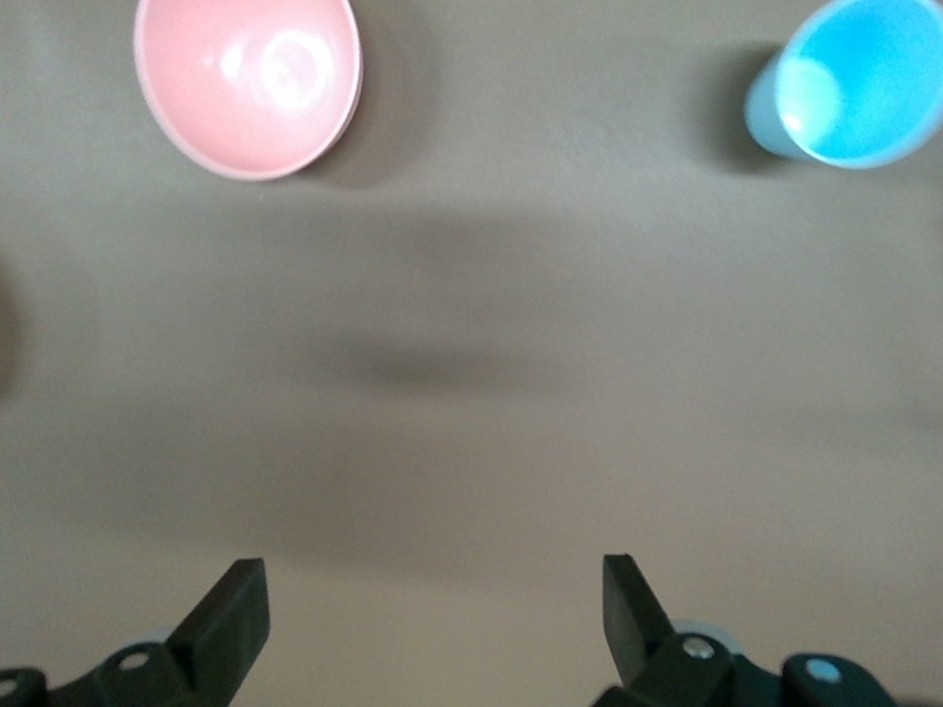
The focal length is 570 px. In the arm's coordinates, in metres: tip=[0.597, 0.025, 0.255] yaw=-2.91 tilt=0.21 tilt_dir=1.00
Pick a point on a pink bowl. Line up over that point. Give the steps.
Pink bowl: at (251, 81)
Where the gripper would land: (509, 347)
Gap right in the picture: about -0.170 m
Gap up in the picture: about 0.181 m
Picture right, in the arm's axes = (cos(yaw), sin(yaw)) = (cos(-2.91), sin(-2.91)) = (-0.973, -0.230)
Picture up, in the arm's axes = (-sin(yaw), cos(yaw)) = (0.230, -0.973)
Move = gap right * picture right + gap up * picture up = -0.170 * (-0.973, -0.230) + 0.181 * (0.230, -0.973) = (0.207, -0.137) m
Target = tip + move = (0.597, 0.025) + (0.207, -0.137) = (0.804, -0.112) m
Distance to move = sqrt(0.207^2 + (-0.137)^2) = 0.248 m
Lined up before the move (within 0.02 m)? 0.248 >= 0.02, so no
